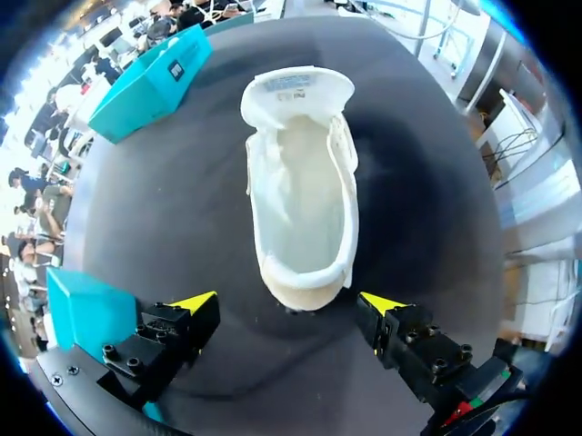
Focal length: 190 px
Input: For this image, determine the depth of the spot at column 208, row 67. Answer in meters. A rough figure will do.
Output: The spot at column 208, row 67 sits 0.39 m from the camera.
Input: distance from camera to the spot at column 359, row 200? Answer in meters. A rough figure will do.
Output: The range from the camera to the spot at column 359, row 200 is 0.23 m.
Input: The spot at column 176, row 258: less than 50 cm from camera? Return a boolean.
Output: True
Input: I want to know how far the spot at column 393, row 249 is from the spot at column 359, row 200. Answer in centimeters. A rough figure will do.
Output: In the real scene, the spot at column 393, row 249 and the spot at column 359, row 200 are separated by 7 cm, point to point.
